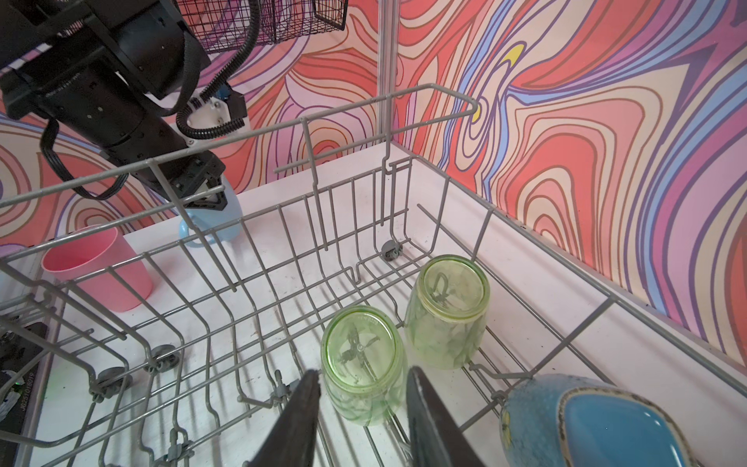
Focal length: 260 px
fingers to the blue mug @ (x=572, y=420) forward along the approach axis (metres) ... 0.014
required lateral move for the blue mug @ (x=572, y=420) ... right
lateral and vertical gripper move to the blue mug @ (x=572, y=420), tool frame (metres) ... right by 0.109; down by 0.050
